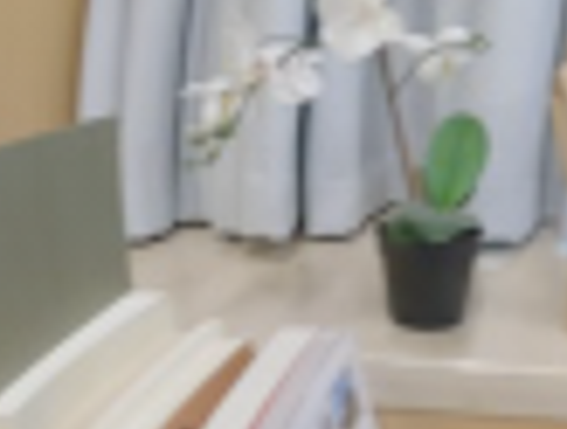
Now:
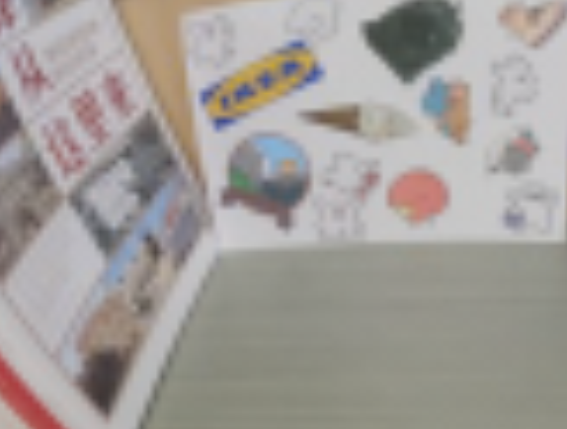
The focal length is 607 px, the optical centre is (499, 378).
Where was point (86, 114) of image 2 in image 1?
out of view
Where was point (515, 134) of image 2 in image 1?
out of view
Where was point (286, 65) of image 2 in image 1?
out of view
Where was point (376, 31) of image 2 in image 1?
out of view
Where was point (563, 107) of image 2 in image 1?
out of view
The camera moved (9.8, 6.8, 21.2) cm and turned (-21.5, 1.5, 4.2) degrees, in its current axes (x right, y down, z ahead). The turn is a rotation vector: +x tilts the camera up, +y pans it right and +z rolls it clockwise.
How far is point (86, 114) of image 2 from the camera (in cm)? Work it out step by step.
In image 1: out of view, so can't triangulate
Estimated depth ≈ 22.1 cm
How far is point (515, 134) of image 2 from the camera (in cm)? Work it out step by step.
In image 1: out of view, so can't triangulate
Estimated depth ≈ 30.9 cm
